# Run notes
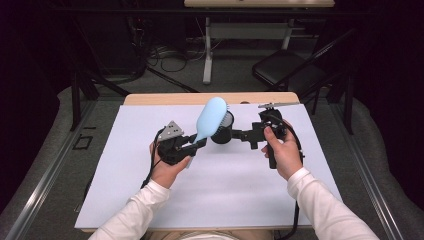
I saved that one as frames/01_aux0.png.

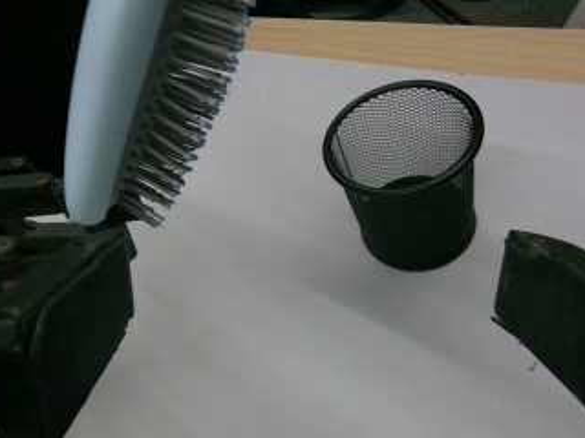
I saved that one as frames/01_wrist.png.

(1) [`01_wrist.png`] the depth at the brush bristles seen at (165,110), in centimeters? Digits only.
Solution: 12.1
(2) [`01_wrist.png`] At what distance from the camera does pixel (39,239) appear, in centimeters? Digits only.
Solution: 15.3
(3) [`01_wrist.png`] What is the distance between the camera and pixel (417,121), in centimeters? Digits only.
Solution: 27.1
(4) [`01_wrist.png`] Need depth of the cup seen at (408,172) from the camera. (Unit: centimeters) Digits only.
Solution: 31.7
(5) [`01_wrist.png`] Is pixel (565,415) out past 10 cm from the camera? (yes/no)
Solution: Yes.
